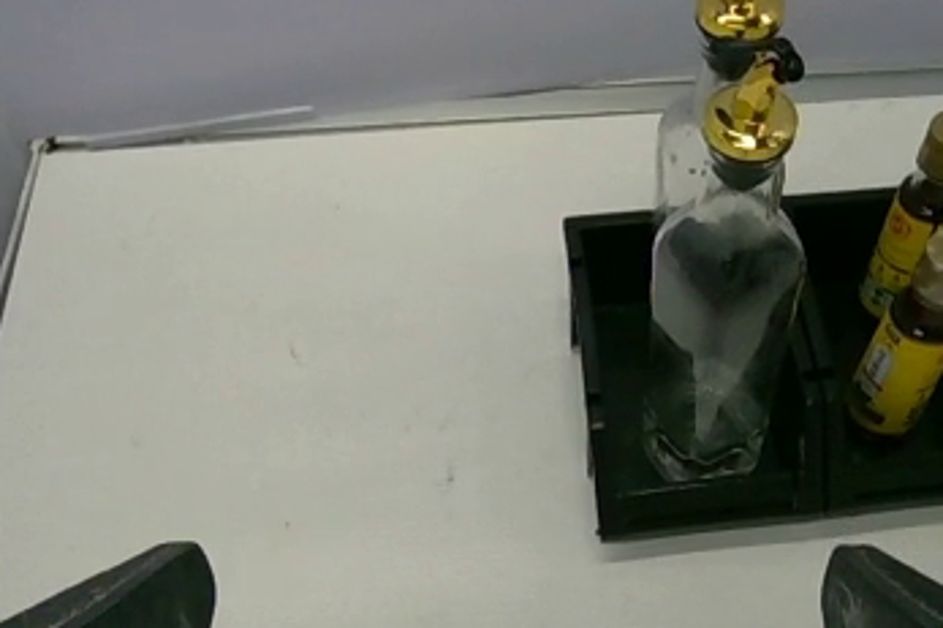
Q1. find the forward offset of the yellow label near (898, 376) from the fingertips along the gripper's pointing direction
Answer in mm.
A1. 299

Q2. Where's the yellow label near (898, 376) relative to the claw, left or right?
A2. right

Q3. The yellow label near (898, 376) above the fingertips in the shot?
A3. yes

